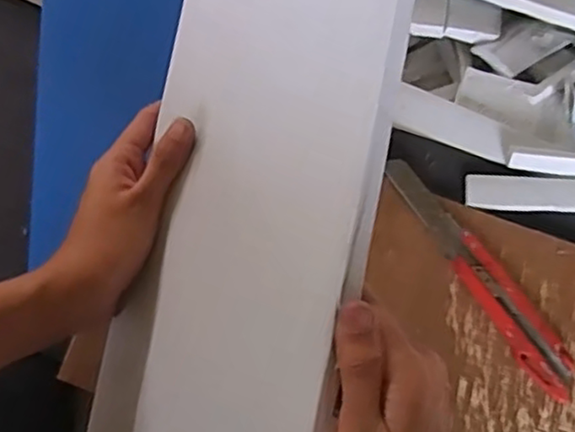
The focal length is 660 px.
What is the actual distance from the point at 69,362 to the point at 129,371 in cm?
14.5

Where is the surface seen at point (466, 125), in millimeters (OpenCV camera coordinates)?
(141, -71, 528)

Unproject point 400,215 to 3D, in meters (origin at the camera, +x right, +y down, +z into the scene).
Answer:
(0.085, 0.000, 0.506)

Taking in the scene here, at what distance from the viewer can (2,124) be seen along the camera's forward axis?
0.529 metres

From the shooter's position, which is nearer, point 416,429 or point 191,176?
point 416,429

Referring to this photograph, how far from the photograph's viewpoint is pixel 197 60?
14.27 inches

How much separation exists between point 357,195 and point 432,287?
25.1cm

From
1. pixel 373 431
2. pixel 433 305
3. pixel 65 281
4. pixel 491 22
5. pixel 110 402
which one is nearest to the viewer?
pixel 373 431

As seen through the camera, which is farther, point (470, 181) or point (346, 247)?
point (470, 181)

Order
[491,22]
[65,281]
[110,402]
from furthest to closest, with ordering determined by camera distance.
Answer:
[491,22], [110,402], [65,281]

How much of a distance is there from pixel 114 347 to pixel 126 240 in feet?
0.210

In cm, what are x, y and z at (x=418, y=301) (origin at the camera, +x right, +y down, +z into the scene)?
(9.8, 6.4, 50.0)

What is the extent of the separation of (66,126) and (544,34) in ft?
1.297

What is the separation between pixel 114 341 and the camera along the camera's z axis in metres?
0.361

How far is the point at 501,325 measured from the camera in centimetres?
48.4

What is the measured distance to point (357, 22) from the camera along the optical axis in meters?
0.290

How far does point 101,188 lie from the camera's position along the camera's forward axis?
0.347 metres

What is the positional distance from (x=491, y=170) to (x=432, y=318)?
0.126 metres

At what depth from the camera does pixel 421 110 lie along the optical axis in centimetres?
52.1

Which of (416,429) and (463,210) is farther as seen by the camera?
(463,210)

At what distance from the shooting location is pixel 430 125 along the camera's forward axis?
0.522 m

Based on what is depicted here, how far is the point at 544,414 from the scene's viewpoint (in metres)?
0.481

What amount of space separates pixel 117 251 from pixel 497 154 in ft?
1.039
